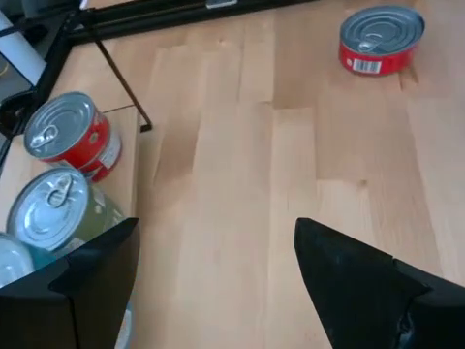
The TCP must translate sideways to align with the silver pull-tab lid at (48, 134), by 0.160 m to the left.
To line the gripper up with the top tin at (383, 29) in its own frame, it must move 0.093 m up.
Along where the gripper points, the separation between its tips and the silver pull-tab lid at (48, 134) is 0.226 m.
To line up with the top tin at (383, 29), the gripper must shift right.
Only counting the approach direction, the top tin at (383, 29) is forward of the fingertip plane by 0.300 m.
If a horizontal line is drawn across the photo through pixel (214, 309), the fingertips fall above it.
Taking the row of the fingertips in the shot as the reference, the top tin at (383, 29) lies above it.
